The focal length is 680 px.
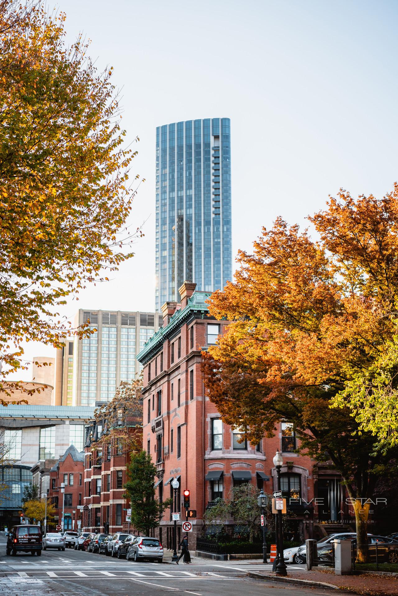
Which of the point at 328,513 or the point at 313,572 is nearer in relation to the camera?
the point at 313,572

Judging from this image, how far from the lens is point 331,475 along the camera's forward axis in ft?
175

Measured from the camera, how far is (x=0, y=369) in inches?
829

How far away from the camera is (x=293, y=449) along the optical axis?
173 feet

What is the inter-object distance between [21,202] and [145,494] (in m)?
43.3

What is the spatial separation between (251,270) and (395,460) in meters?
13.2

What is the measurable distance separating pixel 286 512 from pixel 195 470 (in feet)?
24.4

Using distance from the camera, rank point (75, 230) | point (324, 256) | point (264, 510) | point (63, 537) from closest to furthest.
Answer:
point (75, 230) < point (324, 256) < point (264, 510) < point (63, 537)

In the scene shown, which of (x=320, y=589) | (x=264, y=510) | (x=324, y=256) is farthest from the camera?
(x=264, y=510)

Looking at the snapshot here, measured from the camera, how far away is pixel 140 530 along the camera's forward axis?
59719 millimetres

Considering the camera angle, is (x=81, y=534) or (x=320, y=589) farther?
(x=81, y=534)

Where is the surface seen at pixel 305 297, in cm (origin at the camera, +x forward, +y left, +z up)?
(2709, -427, 1)

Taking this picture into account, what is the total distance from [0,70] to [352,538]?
1138 inches

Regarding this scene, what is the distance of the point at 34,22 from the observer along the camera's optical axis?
63.2 feet

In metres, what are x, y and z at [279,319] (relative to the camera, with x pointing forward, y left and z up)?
(28.53, -3.38, -0.90)

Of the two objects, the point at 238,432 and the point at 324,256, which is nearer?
the point at 324,256

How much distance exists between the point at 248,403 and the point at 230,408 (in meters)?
1.38

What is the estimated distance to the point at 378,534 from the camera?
169 feet

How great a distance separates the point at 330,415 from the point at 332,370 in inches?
126

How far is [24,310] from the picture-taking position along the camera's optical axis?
18.0m

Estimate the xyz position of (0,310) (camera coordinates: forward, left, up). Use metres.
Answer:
(17.69, 5.18, -0.32)

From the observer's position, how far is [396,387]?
23.1 meters

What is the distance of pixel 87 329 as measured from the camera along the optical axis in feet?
61.2
